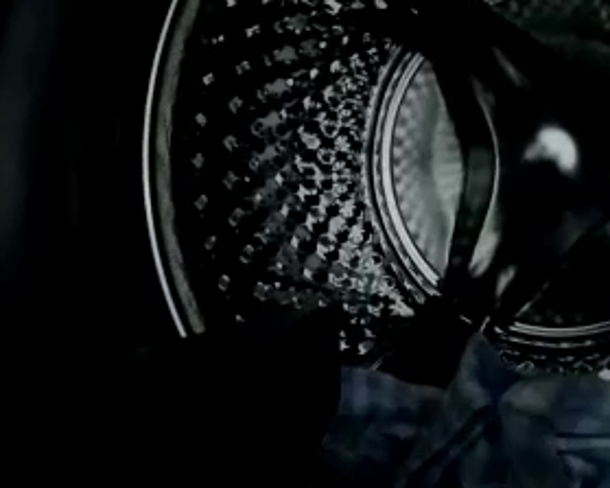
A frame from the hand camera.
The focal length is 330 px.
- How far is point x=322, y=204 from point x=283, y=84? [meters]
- 0.146 meters
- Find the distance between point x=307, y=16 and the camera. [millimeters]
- 323 millimeters
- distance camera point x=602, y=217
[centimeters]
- 27.5 centimeters
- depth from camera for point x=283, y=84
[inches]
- 13.9 inches
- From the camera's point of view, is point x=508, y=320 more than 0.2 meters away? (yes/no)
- yes
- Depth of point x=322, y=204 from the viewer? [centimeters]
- 41.5 centimeters
